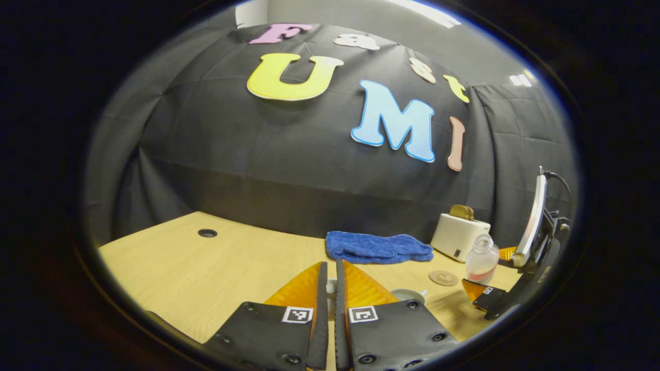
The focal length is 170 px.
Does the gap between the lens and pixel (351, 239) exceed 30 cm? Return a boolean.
true

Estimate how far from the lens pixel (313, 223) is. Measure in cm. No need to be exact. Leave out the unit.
54

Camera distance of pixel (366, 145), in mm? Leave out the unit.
540

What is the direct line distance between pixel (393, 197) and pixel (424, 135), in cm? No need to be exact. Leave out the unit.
33

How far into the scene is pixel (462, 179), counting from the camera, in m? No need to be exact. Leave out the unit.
0.64

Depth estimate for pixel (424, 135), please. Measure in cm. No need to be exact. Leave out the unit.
57

